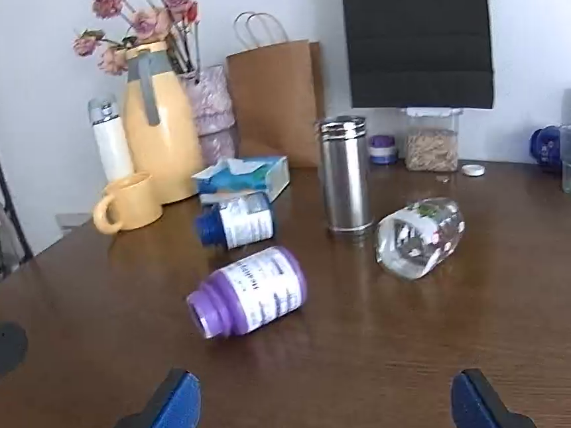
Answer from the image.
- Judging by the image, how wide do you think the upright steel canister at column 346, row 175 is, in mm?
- It measures about 55 mm.
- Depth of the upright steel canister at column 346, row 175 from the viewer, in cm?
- About 47.3 cm.
